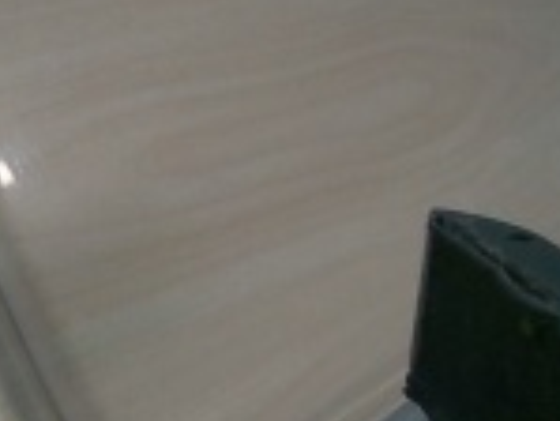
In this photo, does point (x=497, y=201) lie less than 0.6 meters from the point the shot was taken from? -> Yes
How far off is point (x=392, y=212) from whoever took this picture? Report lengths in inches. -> 8.2 inches
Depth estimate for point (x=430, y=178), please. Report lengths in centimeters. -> 22.5 centimeters
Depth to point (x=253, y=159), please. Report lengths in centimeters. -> 18.2 centimeters
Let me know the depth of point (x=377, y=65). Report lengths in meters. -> 0.231 meters
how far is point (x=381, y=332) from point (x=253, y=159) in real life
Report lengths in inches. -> 1.8 inches
